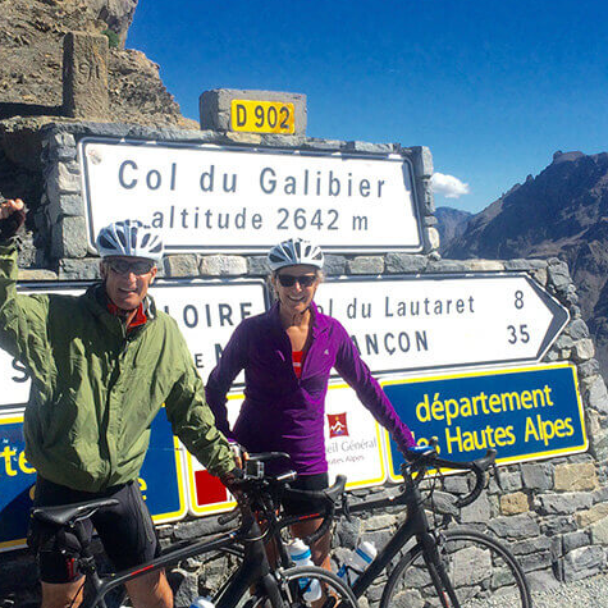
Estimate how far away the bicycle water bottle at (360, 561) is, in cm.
327.0
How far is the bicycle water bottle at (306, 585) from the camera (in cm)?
300.4
